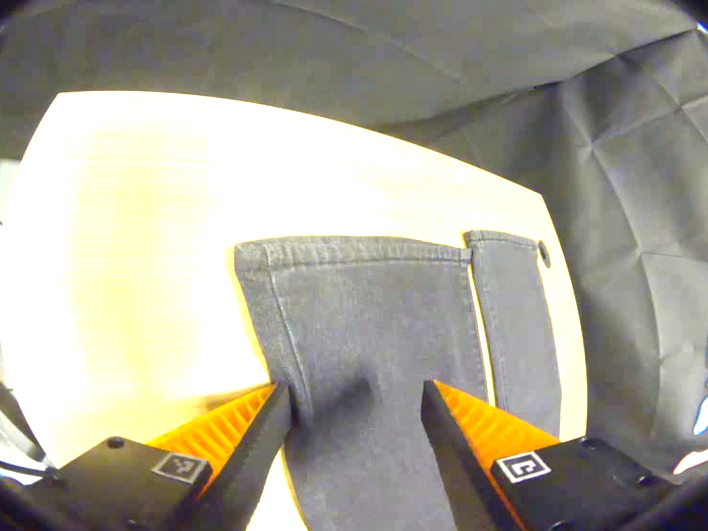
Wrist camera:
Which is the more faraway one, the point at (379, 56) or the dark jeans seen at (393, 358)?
the point at (379, 56)
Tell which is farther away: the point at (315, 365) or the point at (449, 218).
the point at (449, 218)
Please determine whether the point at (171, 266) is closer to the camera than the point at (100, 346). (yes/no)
no
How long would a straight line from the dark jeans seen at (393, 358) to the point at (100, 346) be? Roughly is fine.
0.22 m
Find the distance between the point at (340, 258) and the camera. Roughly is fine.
0.25 m
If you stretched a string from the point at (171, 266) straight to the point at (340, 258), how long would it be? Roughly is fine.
0.13 m
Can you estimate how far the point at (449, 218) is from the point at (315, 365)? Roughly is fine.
0.27 m
